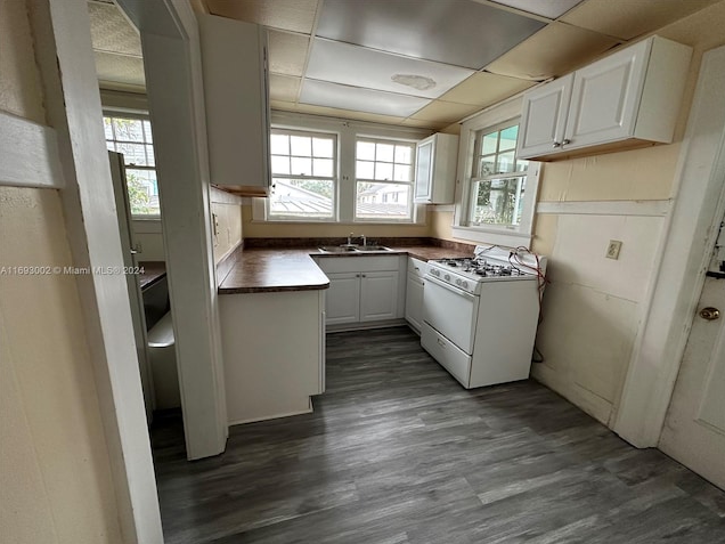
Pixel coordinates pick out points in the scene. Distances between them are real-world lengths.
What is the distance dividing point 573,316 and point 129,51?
3.61 metres

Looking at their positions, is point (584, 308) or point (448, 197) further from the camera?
point (448, 197)

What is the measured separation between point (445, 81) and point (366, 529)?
9.59 feet

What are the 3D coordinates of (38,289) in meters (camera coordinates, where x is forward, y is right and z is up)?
(0.48, -0.52, -0.03)

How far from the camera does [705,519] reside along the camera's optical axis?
4.45 ft

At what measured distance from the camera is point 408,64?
2.12 metres

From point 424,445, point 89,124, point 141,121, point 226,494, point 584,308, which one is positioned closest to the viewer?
point 89,124

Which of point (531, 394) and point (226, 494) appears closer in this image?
point (226, 494)

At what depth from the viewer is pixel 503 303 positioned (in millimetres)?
2226

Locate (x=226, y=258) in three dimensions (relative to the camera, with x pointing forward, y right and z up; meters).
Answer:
(2.08, -0.95, 0.10)

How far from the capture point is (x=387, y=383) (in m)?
2.35

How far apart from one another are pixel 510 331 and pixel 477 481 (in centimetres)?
114

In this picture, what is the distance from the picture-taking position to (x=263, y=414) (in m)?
1.92

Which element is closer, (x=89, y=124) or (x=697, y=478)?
(x=89, y=124)

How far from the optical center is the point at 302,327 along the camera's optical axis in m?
1.87

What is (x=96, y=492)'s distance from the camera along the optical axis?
610mm

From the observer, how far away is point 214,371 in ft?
5.10

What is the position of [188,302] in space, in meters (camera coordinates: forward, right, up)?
(1.41, -0.83, -0.15)

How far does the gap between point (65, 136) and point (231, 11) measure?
1.68m

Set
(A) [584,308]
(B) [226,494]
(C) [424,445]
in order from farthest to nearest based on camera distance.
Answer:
(A) [584,308] > (C) [424,445] > (B) [226,494]

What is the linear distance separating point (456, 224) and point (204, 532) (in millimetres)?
3289

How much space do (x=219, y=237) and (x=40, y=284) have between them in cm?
146

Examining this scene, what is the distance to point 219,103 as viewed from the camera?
4.90 ft
